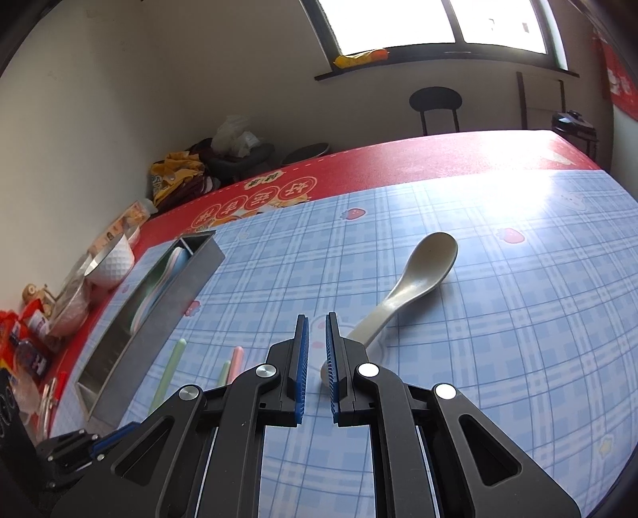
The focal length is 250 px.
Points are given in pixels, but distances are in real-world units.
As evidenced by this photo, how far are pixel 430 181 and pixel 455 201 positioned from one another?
0.198 ft

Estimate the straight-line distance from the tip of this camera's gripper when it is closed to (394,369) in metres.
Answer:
0.060

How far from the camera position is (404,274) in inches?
7.12

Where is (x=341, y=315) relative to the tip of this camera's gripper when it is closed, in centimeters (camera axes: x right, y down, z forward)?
(2.0, 0.3, 6.0)

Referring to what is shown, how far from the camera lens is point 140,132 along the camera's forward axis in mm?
817

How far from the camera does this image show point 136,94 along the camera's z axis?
0.742 m

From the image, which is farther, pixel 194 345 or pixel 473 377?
pixel 194 345

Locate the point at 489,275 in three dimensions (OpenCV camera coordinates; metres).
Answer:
(0.140, 0.008, 0.161)

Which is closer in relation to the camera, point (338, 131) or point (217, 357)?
point (217, 357)

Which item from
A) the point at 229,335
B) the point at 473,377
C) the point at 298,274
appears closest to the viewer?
the point at 473,377

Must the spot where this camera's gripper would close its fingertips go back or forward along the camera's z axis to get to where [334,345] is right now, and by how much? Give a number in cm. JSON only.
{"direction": "back", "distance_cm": 3.5}

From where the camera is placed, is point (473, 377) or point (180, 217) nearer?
point (473, 377)

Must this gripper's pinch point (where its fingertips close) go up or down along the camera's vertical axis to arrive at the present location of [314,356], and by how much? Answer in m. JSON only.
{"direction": "down", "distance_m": 0.030}

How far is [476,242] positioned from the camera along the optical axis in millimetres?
189

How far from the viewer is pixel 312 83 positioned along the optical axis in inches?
36.18

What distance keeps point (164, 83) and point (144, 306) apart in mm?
1385

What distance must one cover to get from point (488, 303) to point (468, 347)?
0.040 metres

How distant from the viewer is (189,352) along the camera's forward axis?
0.698 ft

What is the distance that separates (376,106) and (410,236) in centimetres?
102.5

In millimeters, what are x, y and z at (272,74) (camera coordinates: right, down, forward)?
(-203, -911, 909)

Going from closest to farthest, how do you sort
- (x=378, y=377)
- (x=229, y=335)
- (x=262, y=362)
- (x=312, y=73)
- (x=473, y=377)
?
(x=378, y=377) < (x=473, y=377) < (x=262, y=362) < (x=229, y=335) < (x=312, y=73)

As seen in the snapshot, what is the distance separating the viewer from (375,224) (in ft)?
0.848

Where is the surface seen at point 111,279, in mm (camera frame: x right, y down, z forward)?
(-446, 31, 404)

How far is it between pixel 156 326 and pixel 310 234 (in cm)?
20.7

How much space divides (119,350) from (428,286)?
0.367 m

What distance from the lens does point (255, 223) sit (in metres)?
0.361

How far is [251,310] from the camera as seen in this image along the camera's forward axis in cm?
22.7
